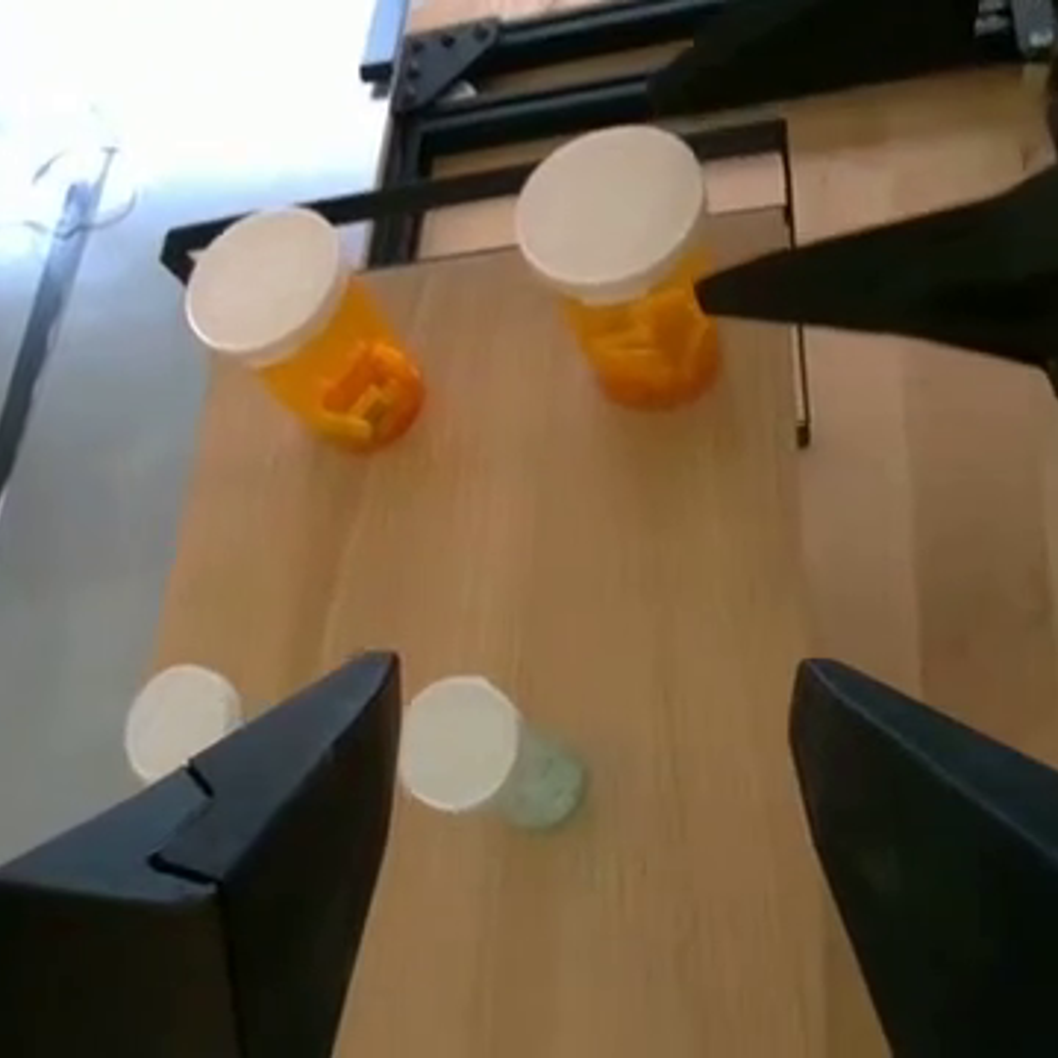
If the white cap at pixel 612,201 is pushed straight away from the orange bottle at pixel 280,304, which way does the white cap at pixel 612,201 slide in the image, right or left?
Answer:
right
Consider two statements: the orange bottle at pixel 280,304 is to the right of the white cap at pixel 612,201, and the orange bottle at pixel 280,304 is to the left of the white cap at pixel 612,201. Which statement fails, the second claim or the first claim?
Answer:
the first claim
